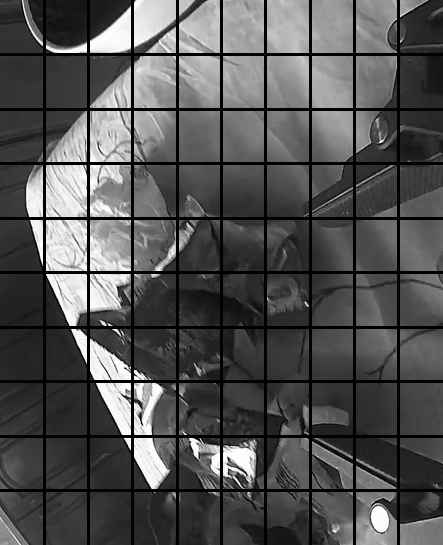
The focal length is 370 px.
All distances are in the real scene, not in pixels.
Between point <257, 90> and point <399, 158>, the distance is 10.1 centimeters.
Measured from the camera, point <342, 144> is 13.6 centimeters away.
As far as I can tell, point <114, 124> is 21.8 centimeters from the camera.
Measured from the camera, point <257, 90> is 15.2 centimeters away.
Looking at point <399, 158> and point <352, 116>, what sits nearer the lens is point <399, 158>.
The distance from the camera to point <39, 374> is 132.4 centimeters.
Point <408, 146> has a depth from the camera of 7.2 centimeters.
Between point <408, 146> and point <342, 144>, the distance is 6.8 centimeters.
